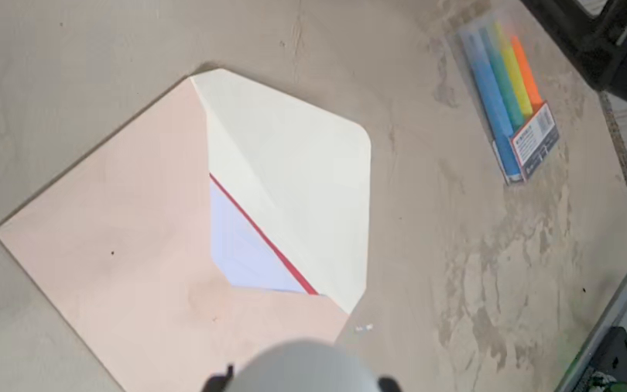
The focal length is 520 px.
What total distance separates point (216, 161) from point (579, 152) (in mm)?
454

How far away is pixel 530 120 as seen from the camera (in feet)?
1.547

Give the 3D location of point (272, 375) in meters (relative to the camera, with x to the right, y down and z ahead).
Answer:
(-0.006, 0.021, 0.072)

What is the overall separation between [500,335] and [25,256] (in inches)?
13.52

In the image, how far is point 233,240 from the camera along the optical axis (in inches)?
10.79

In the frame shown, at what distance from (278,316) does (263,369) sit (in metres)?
0.219

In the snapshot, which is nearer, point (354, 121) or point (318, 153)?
point (318, 153)

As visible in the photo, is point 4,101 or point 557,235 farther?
point 557,235

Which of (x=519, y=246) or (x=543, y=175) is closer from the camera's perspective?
(x=519, y=246)

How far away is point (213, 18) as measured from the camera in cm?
28.0

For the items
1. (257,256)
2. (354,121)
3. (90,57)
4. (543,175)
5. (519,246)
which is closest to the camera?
(90,57)

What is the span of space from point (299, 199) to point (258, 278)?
0.164ft

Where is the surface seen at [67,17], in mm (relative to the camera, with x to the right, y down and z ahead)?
(-114, -77, 229)

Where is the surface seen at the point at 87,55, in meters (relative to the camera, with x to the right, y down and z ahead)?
(-0.106, -0.062, 0.234)

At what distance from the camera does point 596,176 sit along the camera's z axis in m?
0.592

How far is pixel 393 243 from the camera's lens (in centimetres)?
35.7

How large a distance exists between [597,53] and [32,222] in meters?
0.252

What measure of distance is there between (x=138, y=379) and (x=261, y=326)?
0.216 ft

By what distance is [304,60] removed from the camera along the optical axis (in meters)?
0.321

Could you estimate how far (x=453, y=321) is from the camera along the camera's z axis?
38.9cm

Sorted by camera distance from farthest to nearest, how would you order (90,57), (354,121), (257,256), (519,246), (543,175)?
(543,175)
(519,246)
(354,121)
(257,256)
(90,57)

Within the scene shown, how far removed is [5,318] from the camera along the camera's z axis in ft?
0.679

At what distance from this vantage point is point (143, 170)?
0.246 m
